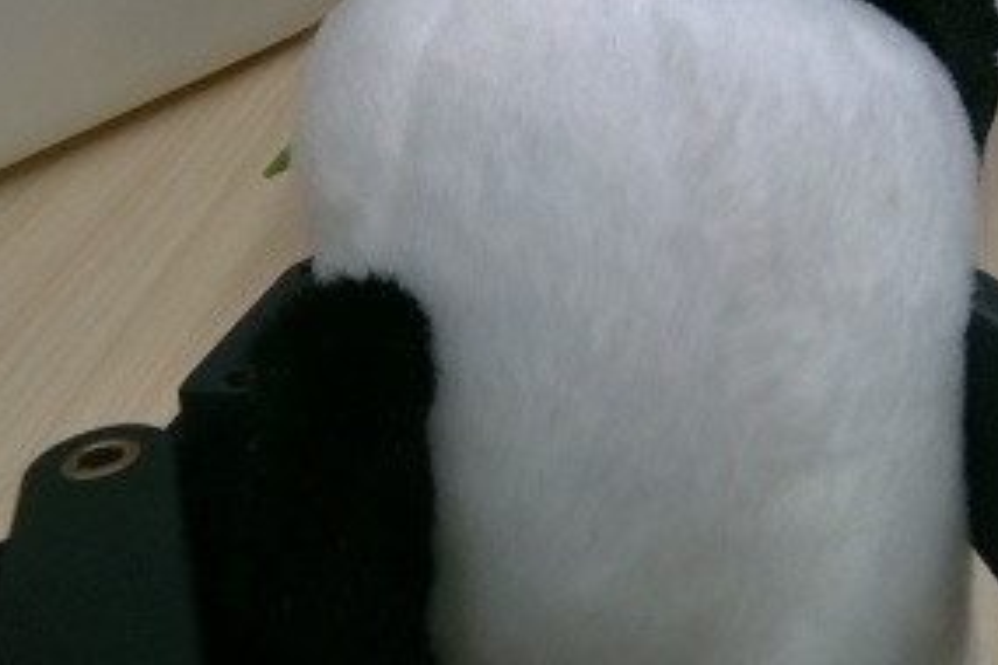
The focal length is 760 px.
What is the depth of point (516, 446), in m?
0.069
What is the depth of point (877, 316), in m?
0.072
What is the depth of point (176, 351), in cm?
20.5
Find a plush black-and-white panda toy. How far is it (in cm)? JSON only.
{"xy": [660, 68], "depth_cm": 6.9}
